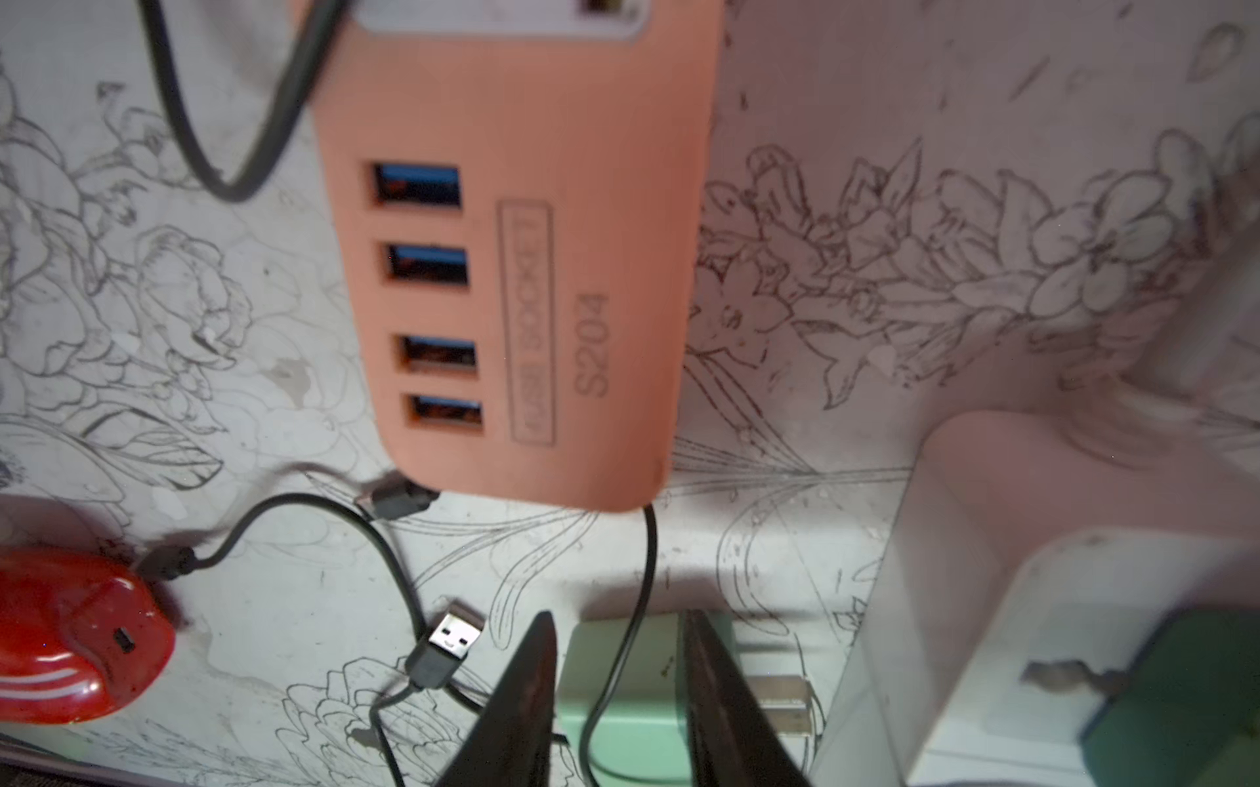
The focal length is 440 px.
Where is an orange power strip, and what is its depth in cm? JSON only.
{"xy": [514, 157], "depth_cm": 5.4}
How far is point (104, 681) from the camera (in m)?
0.138
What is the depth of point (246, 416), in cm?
11.8
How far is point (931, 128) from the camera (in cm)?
7.3
